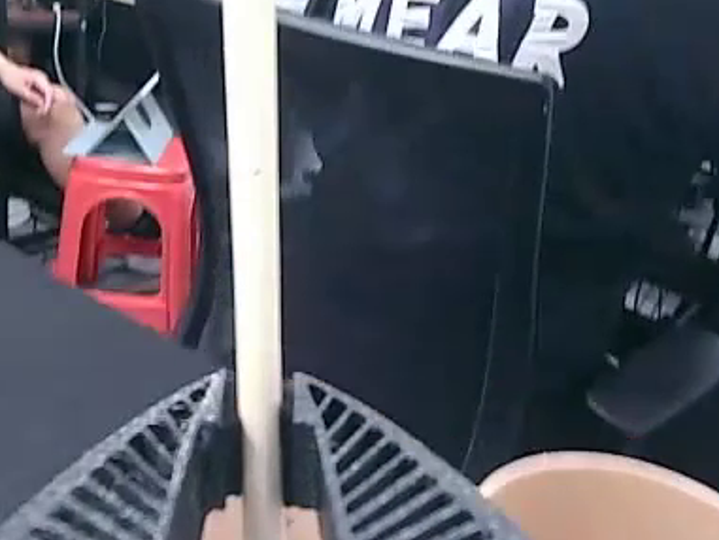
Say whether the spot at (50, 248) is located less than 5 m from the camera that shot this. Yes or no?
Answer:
yes
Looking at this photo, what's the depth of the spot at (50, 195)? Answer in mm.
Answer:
I'd estimate 2072 mm.
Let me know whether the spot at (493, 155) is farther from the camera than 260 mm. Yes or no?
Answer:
yes
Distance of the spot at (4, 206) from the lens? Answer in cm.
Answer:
Roughly 209.8 cm from the viewpoint.
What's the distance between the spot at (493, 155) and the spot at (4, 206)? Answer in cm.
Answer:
180.6 cm
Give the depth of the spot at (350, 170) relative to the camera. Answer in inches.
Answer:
Estimated at 26.2 in.
